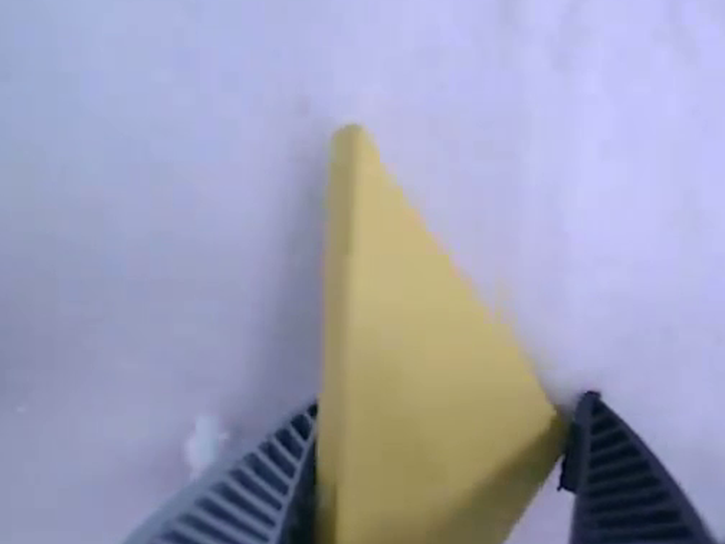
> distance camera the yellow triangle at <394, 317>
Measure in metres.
Estimated at 0.104 metres.
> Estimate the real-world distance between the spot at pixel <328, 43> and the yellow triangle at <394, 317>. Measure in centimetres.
Roughly 4.4 centimetres in a straight line.
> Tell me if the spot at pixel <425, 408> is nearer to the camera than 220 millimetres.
yep
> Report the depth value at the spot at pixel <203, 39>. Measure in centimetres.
Roughly 10.5 centimetres.
